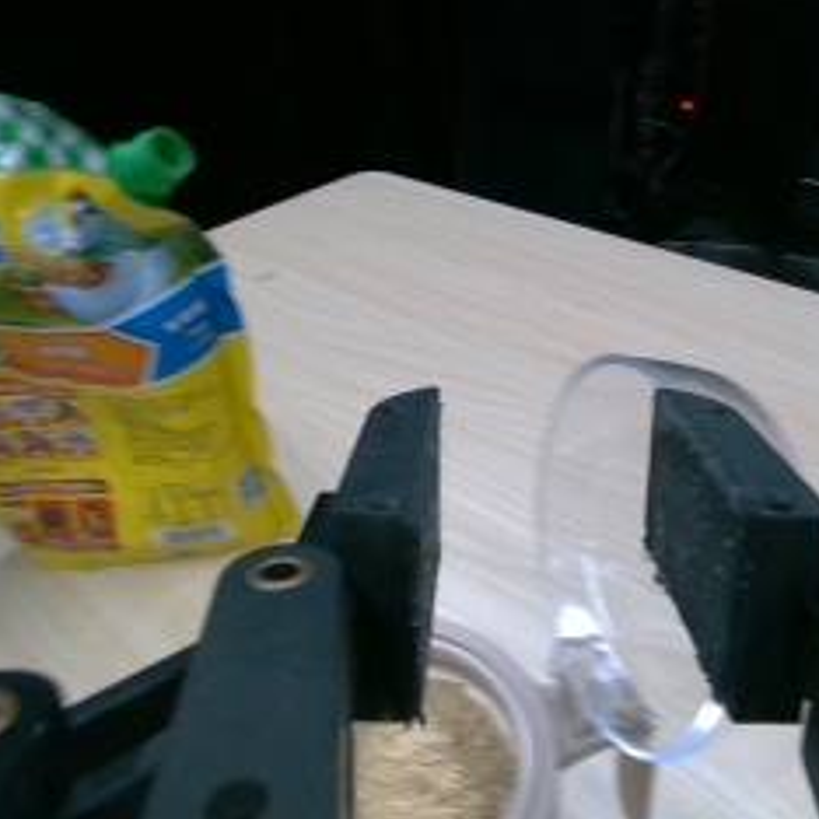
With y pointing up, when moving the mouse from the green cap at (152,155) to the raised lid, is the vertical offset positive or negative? Negative
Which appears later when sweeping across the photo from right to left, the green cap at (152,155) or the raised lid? The green cap
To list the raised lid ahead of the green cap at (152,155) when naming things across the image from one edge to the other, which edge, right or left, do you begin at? Right
